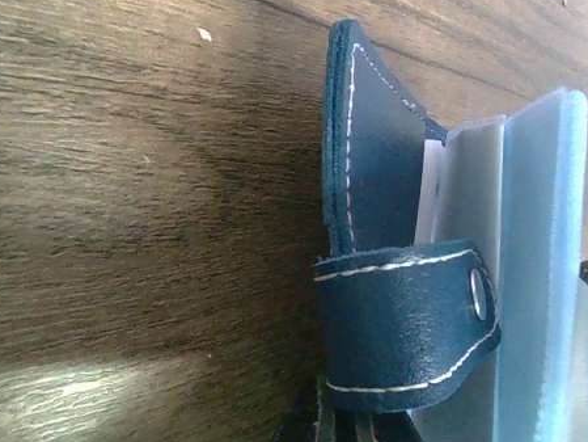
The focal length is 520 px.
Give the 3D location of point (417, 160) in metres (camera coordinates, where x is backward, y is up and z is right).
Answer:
(-0.106, 0.013, 0.026)

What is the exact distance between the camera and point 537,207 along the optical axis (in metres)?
0.088

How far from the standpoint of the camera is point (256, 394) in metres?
0.108

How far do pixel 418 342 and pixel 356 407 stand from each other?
0.49 inches

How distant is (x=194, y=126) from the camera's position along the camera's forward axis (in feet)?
0.304

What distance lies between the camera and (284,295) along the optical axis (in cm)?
11.2

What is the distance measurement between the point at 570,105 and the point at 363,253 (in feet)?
0.149

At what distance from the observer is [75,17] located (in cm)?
7.8

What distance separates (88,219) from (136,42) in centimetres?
2.9

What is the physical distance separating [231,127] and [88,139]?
1.06 inches

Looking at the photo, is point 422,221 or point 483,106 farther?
point 483,106

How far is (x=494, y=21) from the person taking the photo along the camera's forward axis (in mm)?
172

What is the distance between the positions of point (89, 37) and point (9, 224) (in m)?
0.030

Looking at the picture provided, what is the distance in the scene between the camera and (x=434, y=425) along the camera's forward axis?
0.340 ft

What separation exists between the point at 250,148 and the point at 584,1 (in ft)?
0.734

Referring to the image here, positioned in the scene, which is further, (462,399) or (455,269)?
(462,399)

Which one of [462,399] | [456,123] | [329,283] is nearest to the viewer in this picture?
[329,283]

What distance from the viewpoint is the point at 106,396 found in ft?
0.281

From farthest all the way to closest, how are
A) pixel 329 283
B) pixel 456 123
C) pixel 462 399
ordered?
pixel 456 123
pixel 462 399
pixel 329 283

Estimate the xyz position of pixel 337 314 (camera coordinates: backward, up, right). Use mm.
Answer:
(-73, -13, 6)

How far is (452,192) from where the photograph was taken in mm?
110

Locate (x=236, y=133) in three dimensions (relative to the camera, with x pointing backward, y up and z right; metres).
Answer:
(-0.099, 0.017, -0.011)

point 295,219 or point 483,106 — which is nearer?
point 295,219
